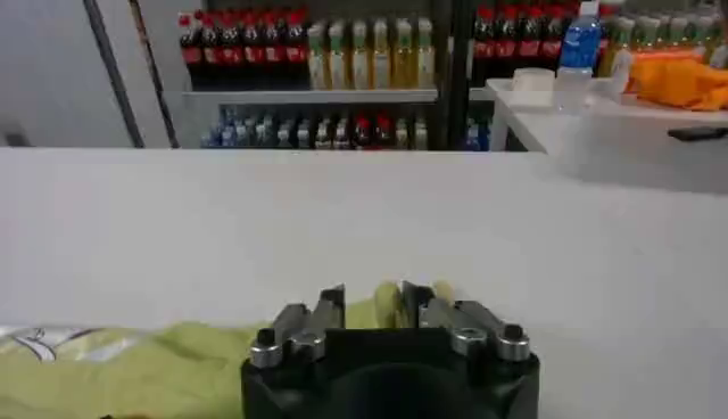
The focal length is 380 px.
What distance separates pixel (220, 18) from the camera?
1.277 m.
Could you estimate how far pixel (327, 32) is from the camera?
1.254 m.
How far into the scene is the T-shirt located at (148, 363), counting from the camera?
0.241 m.
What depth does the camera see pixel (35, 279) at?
0.360 m.
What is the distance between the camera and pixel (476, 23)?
1.146 m.
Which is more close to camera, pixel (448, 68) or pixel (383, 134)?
Pixel (448, 68).
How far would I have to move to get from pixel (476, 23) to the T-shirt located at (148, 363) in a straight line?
1.230 m.
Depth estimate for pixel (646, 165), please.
0.551 m.
